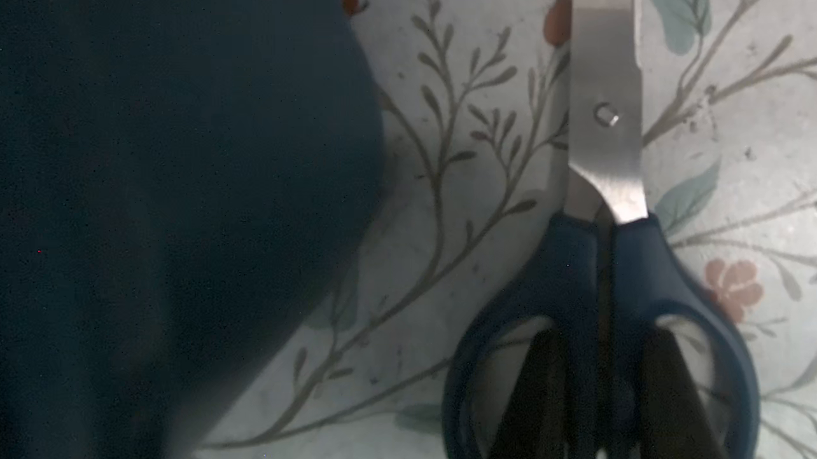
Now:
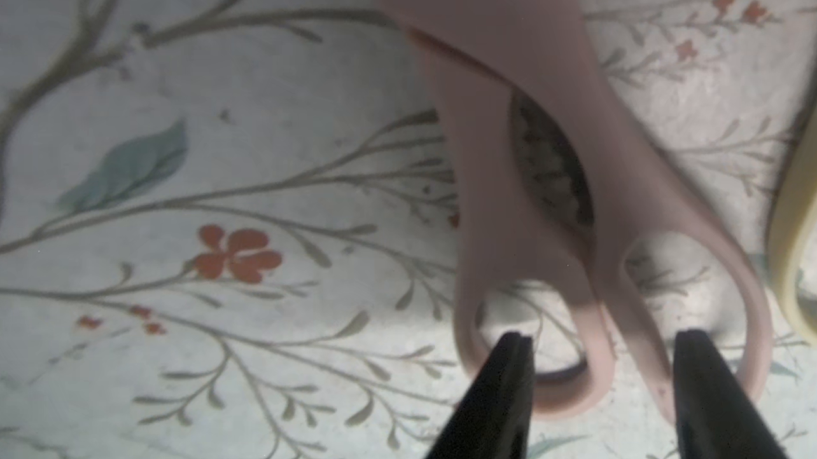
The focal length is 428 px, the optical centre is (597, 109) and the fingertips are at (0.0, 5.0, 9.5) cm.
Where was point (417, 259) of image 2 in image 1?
out of view
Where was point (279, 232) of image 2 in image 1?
[765, 263]
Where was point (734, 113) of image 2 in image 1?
out of view
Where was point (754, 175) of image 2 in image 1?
out of view
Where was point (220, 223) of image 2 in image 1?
[723, 257]
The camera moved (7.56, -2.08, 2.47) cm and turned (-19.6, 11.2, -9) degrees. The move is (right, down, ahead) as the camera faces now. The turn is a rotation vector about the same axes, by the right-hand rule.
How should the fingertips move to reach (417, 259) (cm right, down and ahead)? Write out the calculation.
Match in image 1: out of view, so can't triangulate
Depth by eye ≈ 9.0 cm
Right of the camera = (x - centre x) * depth / focal length = (417 - 597) * 9.0 / 428 = -3.8 cm
Down from the camera = (y - centre y) * depth / focal length = (259 - 109) * 9.0 / 428 = 3.2 cm
From the fingertips = (right, down, depth) - fingertips = (-3.8, 3.2, 9.0) - (0.0, 5.0, 9.5) = (-3.8, -1.8, -0.5) cm
Between the fingers? no
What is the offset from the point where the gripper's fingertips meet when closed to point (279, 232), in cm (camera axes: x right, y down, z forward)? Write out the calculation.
Match in image 1: (765, 263)
Lens distortion: small
Without the rotation = (765, 263) rotated by (19.6, -11.2, 9) degrees = (654, 122)
Parallax in x = 654 - 279 = 375 px
Pixels from centre = 654 - 597 = 57 px
Depth = (focal length * move right - pixels from centre * move ahead) / parallax = (428 * 7.56 - 57 * 2.47) / 375 = (3235.68 - 140.79) / 375 = 3094.89 / 375 = 8.3 cm
Right of the camera ≈ -6.2 cm
Down from the camera ≈ 2.2 cm
From the fingertips = (right, down, depth) - fingertips = (-6.2, 2.2, 8.3) - (0.0, 5.0, 9.5) = (-6.2, -2.8, -1.2) cm
Between the fingers? no
